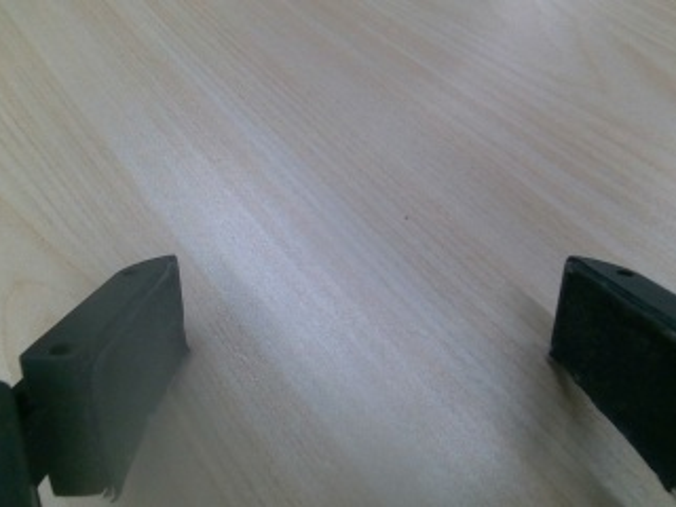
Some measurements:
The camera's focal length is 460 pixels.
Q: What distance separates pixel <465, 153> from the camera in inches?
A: 5.1in
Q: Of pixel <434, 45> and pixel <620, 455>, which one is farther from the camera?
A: Pixel <434, 45>
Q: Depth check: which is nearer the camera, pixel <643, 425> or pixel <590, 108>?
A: Pixel <643, 425>
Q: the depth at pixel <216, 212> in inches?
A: 4.7in
